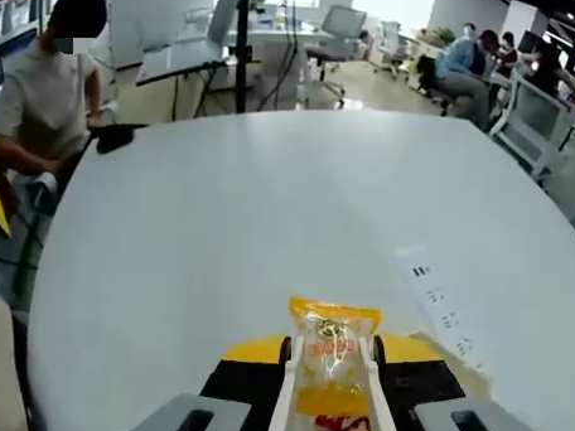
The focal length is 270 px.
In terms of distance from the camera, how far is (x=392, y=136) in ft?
1.95

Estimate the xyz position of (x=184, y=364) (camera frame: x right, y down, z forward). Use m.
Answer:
(-0.118, 0.159, 0.242)

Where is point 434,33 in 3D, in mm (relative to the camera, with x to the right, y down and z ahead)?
(1989, -2667, 2745)

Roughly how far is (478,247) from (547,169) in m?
1.63

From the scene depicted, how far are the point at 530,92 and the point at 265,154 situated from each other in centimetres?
169.8

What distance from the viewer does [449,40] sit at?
2652mm

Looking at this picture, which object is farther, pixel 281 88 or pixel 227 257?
pixel 281 88

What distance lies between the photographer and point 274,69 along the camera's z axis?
2219mm

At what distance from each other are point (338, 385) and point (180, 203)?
14.43 inches

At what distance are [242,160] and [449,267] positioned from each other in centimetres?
39.7

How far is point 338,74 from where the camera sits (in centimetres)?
325.9

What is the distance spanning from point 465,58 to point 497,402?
2420 mm

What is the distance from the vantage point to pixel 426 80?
190.1cm

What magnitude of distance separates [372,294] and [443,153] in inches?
17.99

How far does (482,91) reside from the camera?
153.8 cm

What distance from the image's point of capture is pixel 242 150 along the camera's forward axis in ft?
1.66

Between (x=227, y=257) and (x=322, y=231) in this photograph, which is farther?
(x=322, y=231)

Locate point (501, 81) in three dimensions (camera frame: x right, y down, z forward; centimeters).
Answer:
(262.9, -174.8, 224.9)

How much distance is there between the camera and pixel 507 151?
134.4 centimetres

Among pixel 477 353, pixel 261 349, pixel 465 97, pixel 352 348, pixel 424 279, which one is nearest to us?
pixel 261 349

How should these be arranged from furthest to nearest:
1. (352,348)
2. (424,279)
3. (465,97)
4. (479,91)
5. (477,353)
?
(465,97)
(479,91)
(424,279)
(477,353)
(352,348)

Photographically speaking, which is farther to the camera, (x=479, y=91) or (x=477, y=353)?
(x=479, y=91)

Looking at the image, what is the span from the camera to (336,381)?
0.11 meters
